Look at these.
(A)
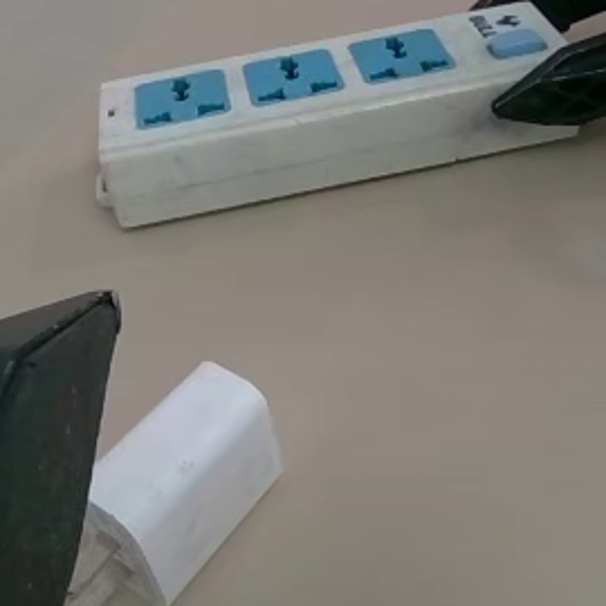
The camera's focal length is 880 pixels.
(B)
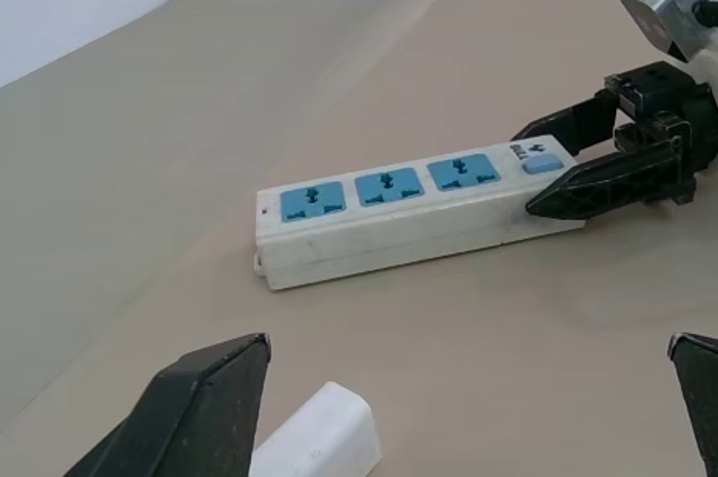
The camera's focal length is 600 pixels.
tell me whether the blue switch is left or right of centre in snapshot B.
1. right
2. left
1. right
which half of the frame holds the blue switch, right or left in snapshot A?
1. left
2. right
2. right
